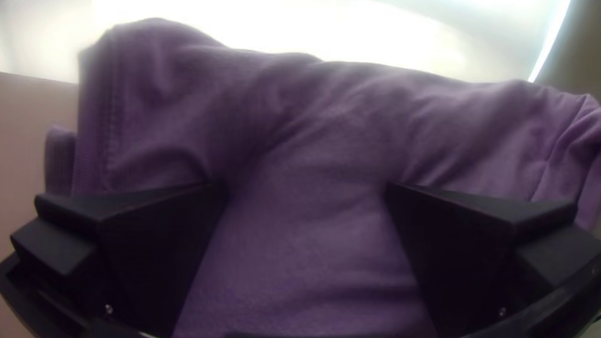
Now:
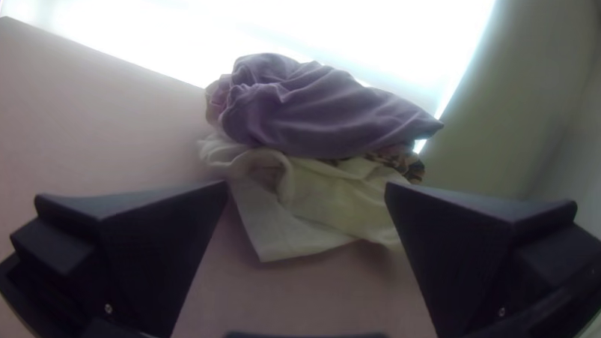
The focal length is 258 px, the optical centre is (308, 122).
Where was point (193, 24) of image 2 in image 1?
out of view
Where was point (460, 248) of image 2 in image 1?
on the gripper
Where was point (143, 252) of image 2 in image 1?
on the gripper
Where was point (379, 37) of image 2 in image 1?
out of view
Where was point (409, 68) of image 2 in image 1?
out of view
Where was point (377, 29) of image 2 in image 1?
out of view
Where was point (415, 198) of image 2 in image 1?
on the gripper
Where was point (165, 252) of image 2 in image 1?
on the gripper
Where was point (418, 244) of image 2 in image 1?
on the gripper
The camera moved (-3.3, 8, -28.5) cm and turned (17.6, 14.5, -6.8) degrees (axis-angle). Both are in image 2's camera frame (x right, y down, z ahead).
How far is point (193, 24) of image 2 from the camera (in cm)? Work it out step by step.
Same point in image 1: out of view, so can't triangulate
Estimated depth ≈ 58.7 cm
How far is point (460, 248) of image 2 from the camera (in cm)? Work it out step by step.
Same point in image 1: it moves with the camera, so can't triangulate
Estimated depth ≈ 5.5 cm
